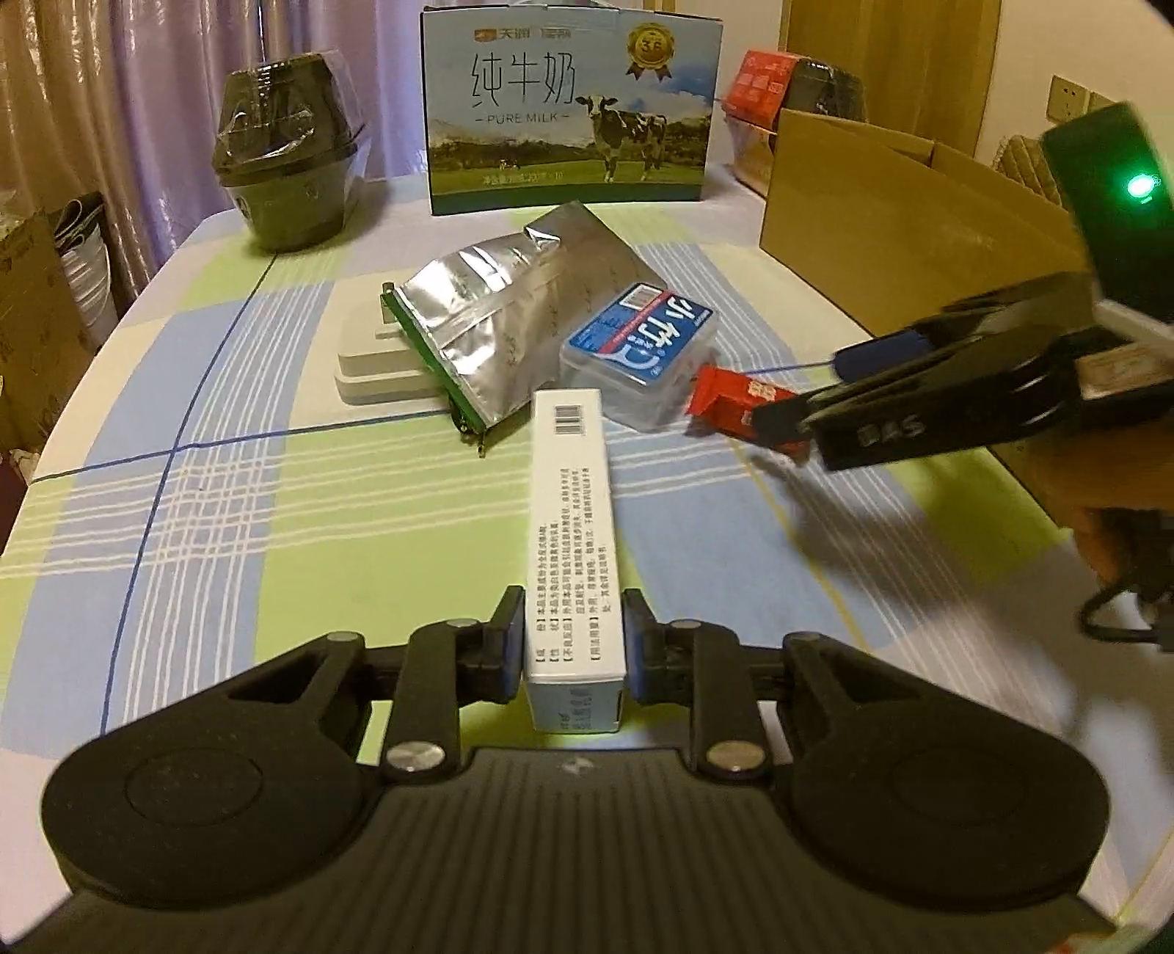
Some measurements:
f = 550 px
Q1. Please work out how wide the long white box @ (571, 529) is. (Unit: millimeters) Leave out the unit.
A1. 25

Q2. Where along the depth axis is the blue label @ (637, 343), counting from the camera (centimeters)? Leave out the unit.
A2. 25.9

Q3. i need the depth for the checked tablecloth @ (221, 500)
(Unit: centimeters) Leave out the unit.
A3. 21.8

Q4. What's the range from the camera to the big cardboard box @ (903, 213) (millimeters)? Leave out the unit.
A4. 273

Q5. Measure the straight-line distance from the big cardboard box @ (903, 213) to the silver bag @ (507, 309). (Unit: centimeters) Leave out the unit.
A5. 25.3

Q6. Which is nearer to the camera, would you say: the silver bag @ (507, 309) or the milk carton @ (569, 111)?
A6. silver bag

